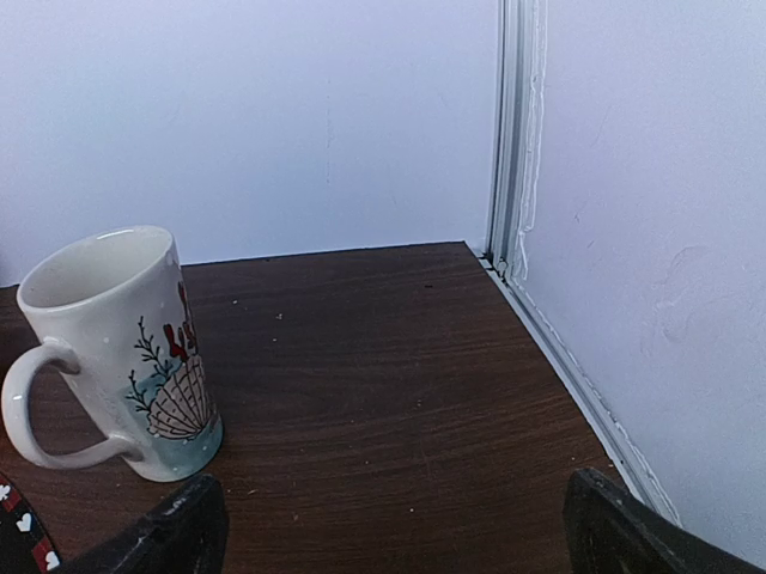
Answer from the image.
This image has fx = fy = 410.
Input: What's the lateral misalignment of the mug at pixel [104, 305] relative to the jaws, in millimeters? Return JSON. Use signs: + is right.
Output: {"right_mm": -122}
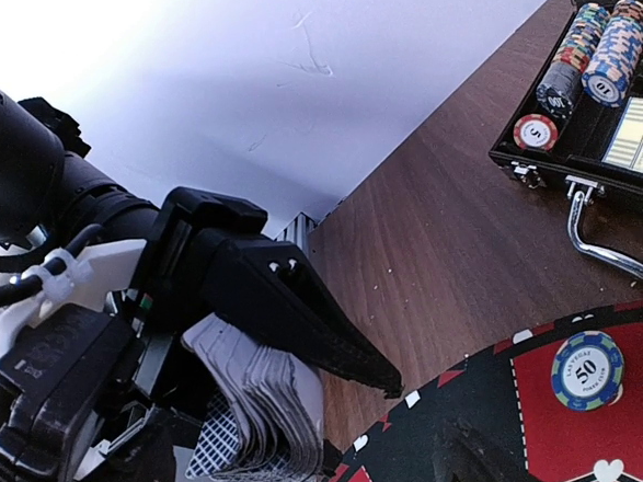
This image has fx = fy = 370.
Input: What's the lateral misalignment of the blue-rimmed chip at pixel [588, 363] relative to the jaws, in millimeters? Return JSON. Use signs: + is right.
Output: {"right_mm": 145}
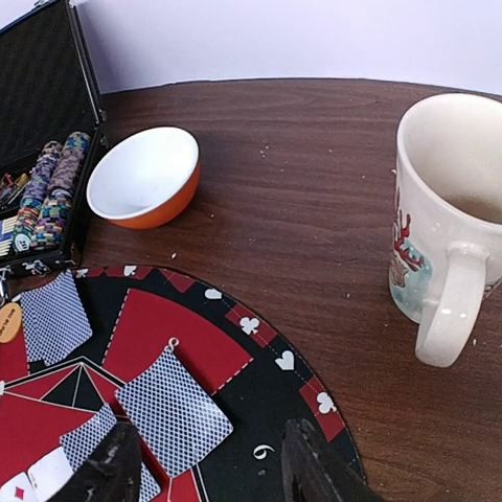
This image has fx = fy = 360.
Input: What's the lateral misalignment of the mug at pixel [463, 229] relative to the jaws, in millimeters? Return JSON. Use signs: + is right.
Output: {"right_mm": 105}
